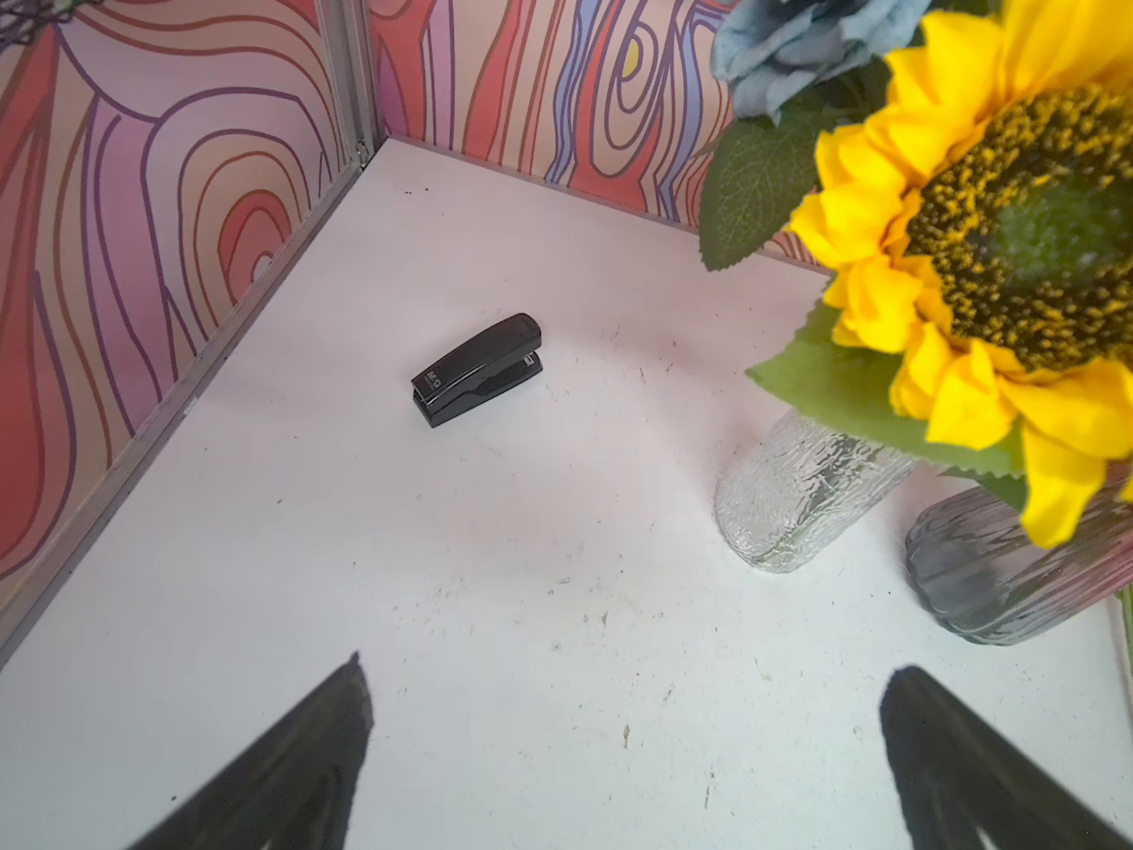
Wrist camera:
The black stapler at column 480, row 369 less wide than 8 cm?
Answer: Yes
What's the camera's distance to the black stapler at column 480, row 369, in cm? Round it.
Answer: 38 cm
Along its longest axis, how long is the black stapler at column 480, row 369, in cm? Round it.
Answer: 10 cm
